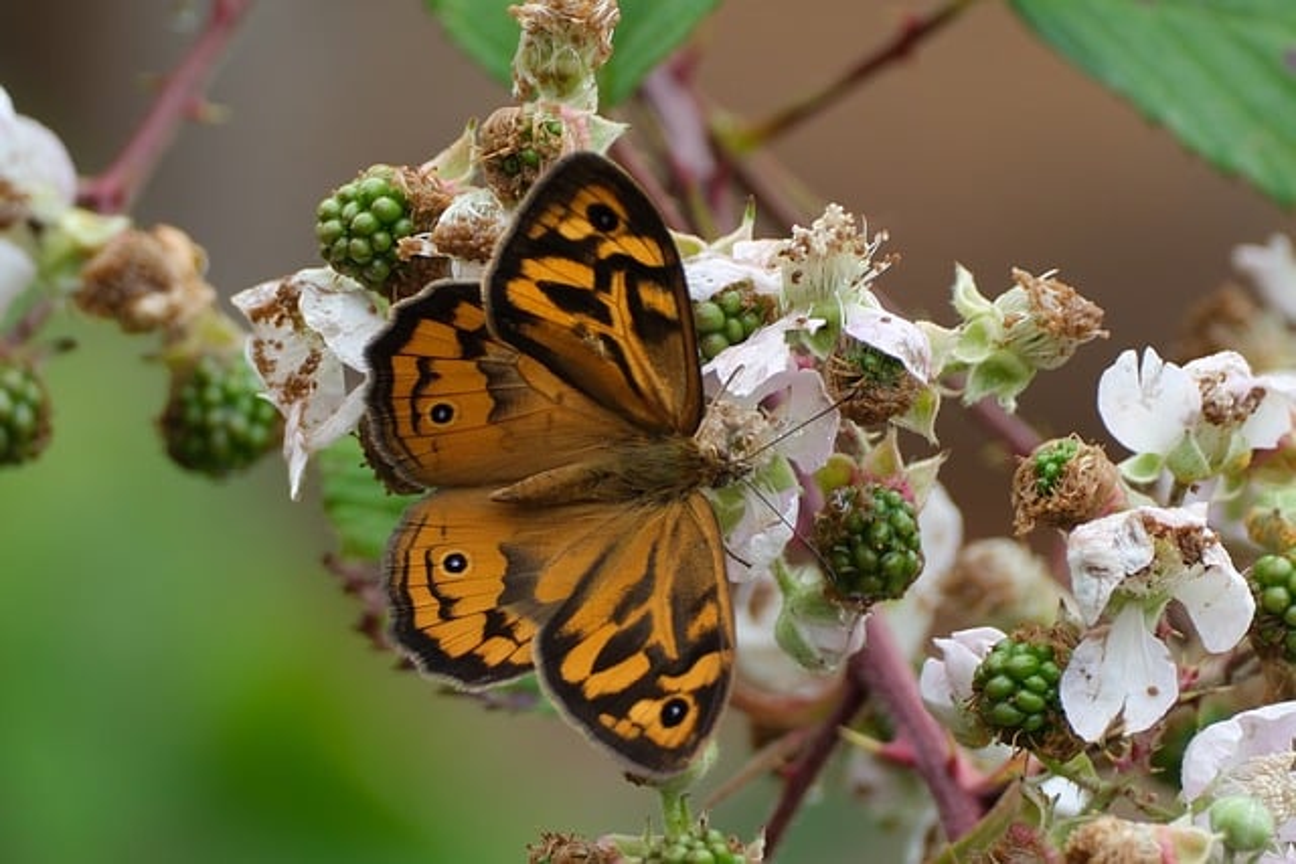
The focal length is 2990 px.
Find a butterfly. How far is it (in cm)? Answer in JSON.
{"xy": [561, 474], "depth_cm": 26.8}
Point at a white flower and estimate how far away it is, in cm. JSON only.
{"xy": [1135, 606], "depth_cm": 25.7}
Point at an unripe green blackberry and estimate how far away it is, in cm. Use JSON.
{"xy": [217, 417], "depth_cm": 31.4}
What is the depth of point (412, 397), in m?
0.258
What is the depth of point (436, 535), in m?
0.259
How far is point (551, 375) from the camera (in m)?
0.266
